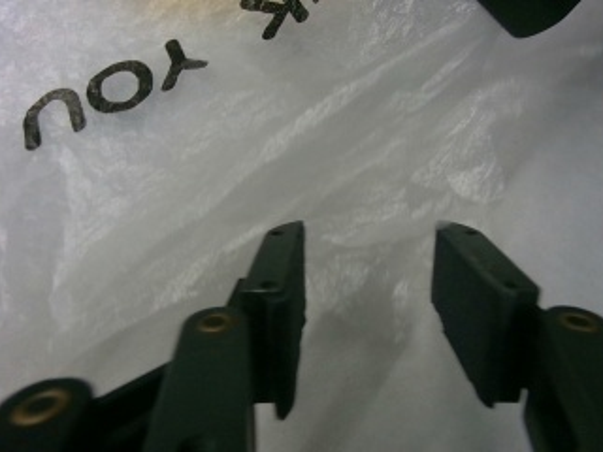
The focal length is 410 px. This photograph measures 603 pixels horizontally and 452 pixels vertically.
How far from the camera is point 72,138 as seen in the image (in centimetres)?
16.6

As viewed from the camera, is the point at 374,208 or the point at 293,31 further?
the point at 293,31

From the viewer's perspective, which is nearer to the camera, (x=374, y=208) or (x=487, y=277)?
(x=487, y=277)

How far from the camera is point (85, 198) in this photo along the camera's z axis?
15.3cm

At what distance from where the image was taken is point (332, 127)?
0.15 meters

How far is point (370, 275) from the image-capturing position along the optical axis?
12.7cm

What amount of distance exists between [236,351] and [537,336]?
4.8cm

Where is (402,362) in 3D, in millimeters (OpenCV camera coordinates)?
(29, 39, 115)

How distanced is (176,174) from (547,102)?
14.3 cm

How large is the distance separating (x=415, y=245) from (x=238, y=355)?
84 millimetres

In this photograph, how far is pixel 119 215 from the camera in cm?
14.8

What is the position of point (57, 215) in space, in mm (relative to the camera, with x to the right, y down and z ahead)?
(-85, -4, 150)

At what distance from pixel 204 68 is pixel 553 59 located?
0.14 m

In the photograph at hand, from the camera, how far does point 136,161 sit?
158mm

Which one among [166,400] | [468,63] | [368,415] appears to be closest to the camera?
[166,400]

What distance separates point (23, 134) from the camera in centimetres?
17.0

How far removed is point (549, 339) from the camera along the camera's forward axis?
59mm
